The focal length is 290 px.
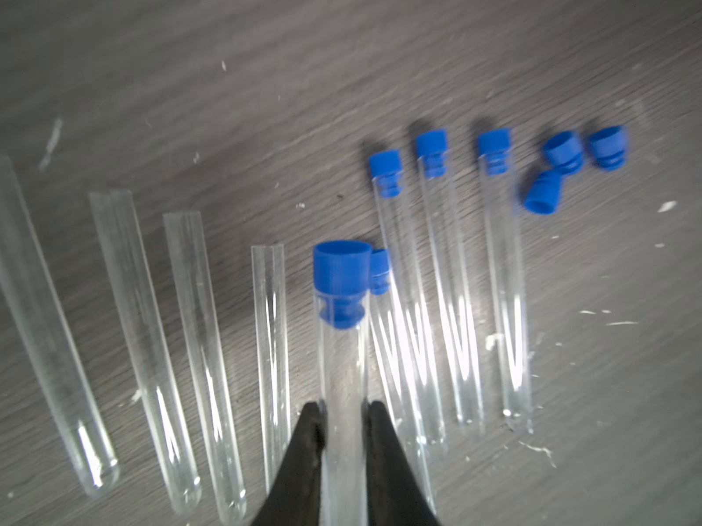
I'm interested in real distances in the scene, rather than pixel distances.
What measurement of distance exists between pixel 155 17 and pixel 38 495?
0.218m

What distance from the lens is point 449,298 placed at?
0.169 metres

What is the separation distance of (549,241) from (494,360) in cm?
7.3

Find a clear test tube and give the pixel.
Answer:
(342, 364)

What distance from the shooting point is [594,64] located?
0.563 ft

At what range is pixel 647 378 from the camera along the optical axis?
20.6cm

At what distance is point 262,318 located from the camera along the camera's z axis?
148mm

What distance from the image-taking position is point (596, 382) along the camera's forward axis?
0.649 feet

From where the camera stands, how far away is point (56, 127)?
0.395 feet

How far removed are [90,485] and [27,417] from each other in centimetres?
4.3

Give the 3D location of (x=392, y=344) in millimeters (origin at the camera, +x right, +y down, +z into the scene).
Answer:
(22, 42, 165)

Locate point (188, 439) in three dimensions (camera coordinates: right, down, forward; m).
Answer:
(-0.084, 0.085, 0.148)

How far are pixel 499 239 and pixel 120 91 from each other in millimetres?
202

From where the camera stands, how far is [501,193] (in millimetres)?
168

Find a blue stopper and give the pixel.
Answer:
(340, 282)

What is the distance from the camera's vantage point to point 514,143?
0.167 meters

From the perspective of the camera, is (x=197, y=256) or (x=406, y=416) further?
(x=406, y=416)

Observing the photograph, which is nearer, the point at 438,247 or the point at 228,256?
the point at 228,256
